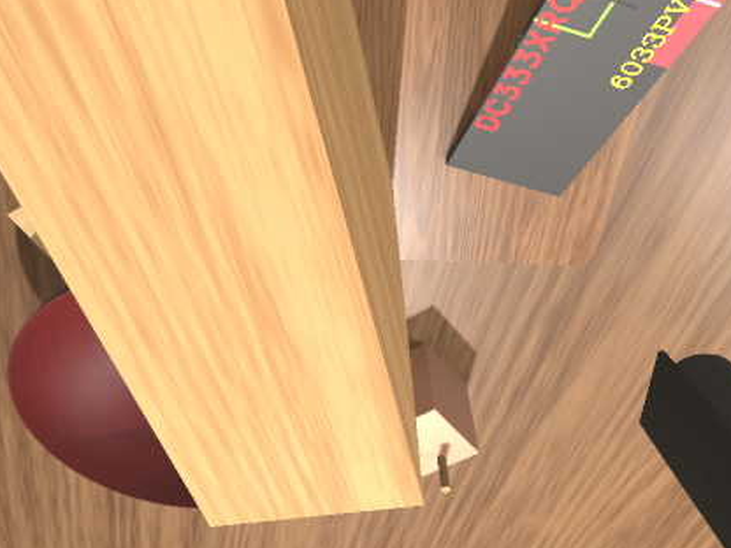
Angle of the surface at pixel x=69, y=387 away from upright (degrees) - 34 degrees
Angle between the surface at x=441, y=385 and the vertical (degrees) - 0 degrees
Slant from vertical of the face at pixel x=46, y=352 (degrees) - 30 degrees
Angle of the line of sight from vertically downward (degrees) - 38 degrees
